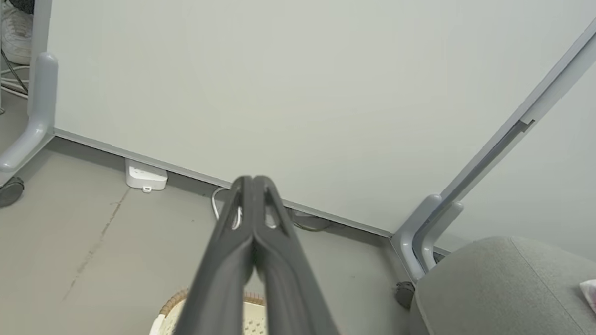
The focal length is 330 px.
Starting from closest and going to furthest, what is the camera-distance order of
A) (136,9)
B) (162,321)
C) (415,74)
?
(162,321), (136,9), (415,74)

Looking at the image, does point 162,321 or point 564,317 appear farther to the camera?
point 564,317

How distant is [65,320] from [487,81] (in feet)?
2.951

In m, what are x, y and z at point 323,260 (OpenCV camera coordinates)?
(0.063, 0.239, 0.856)

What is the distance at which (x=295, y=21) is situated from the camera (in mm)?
601

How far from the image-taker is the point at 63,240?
55.4 centimetres

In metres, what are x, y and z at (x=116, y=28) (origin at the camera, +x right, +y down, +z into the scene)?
(-0.335, -0.259, 0.563)

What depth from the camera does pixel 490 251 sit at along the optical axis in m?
0.632

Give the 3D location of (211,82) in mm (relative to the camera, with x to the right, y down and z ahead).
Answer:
(-176, -173, 646)

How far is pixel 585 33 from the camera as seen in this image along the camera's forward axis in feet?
2.257

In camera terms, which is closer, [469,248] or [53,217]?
[53,217]

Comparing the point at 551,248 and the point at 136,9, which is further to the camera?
the point at 551,248

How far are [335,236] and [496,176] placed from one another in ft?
1.443

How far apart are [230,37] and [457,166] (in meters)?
0.620

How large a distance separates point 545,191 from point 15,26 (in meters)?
1.628

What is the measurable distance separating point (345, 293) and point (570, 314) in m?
0.423

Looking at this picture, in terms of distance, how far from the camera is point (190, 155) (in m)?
0.737

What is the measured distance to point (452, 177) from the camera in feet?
2.839

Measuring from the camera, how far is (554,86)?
75.2 cm

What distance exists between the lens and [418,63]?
0.682m

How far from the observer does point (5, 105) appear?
74.6 centimetres

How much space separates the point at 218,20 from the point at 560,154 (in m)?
0.871

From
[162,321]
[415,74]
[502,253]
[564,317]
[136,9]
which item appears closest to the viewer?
[162,321]
